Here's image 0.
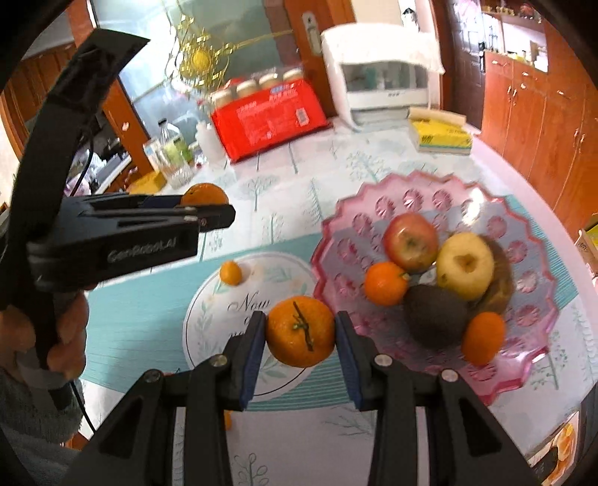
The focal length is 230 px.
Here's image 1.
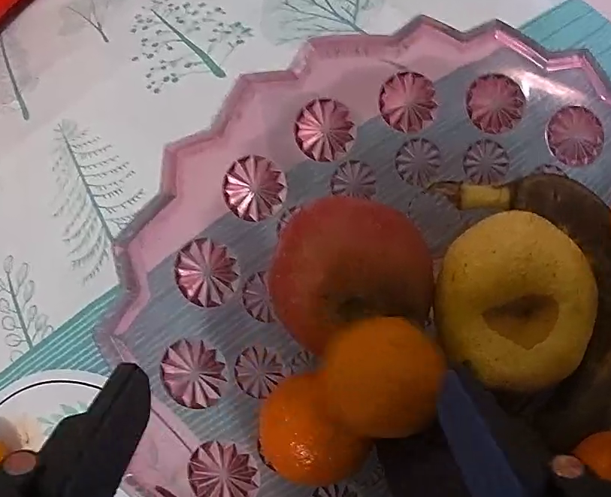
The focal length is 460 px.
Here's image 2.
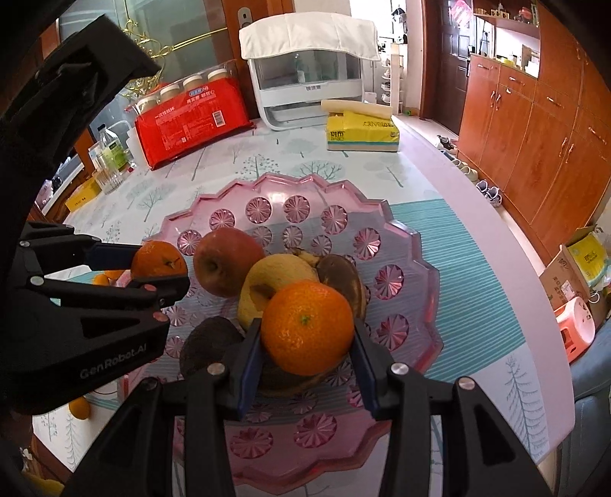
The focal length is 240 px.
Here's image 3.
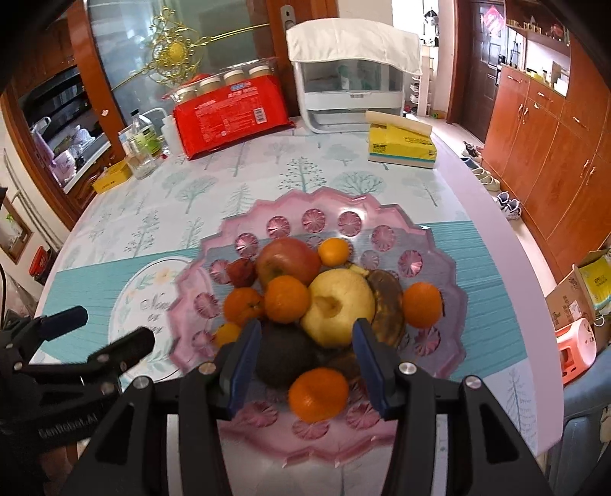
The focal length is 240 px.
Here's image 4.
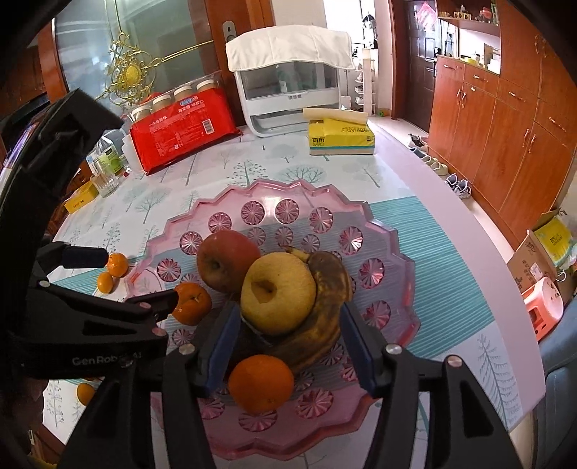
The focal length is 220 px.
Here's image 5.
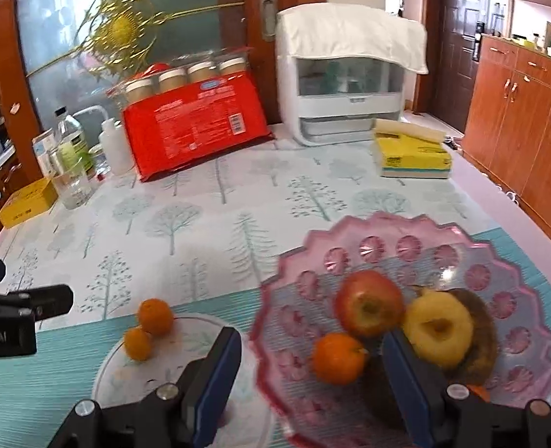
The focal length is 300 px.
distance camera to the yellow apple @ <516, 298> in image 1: 15.1cm
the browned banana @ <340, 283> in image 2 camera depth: 17.7cm
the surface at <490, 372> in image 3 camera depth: 17.9cm
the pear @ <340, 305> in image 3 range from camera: 19.0cm
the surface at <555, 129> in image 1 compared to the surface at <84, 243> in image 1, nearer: the surface at <555, 129> in image 1
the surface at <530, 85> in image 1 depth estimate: 19.2cm
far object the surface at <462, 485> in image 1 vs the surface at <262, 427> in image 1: the surface at <262, 427> in image 1
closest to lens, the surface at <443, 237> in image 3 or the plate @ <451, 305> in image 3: the plate @ <451, 305> in image 3
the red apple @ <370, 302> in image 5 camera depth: 23.7cm
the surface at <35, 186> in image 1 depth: 28.4cm
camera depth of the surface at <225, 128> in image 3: 49.0cm
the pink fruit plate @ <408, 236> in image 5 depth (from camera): 30.5cm
